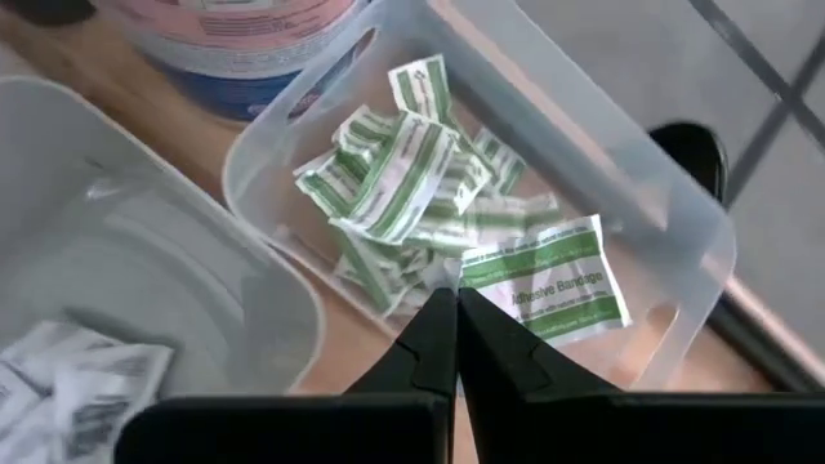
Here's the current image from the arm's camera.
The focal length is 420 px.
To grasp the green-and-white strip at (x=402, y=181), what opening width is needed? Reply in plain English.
The physical width of the green-and-white strip at (x=402, y=181) comes out to 3.5 cm.
